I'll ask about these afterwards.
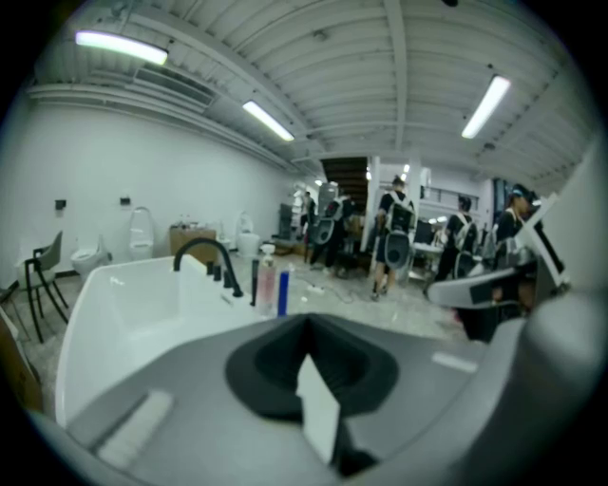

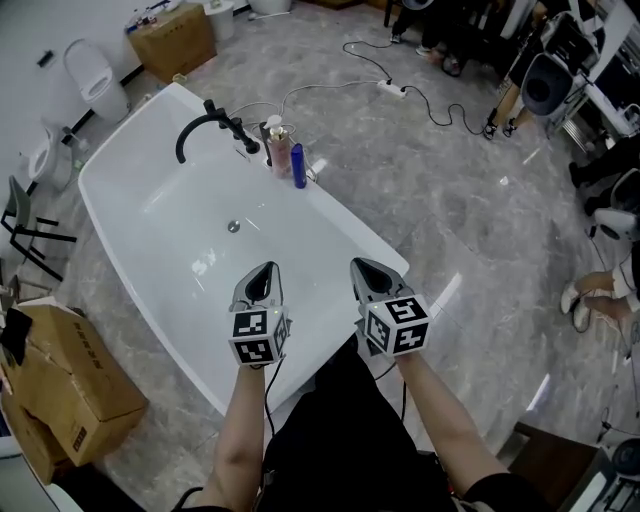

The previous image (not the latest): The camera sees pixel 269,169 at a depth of 3.74m.
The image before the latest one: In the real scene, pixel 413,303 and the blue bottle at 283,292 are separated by 2.14m, point to point.
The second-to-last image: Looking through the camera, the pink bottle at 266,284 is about 0.48m away.
